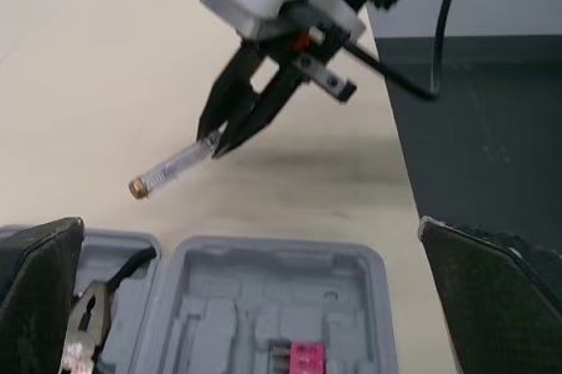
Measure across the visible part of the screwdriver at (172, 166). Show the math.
True size ≈ 6.5 cm
Edge pixels: (132, 193), (220, 135)
Size in the image = √((220 − 132)² + (193 − 135)²) = 105 px
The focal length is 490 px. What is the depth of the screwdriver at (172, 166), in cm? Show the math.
Depth = focal length × true size ÷ size in the image = 490 × 6.5 ÷ 105 = 30.3 cm
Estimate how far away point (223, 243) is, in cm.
29.0
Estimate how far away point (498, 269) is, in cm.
7.6
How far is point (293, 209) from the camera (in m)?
0.328
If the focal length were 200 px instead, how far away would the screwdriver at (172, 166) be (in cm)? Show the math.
Depth = focal length × true size ÷ size in the image = 200 × 6.5 ÷ 105 = 12.4 cm
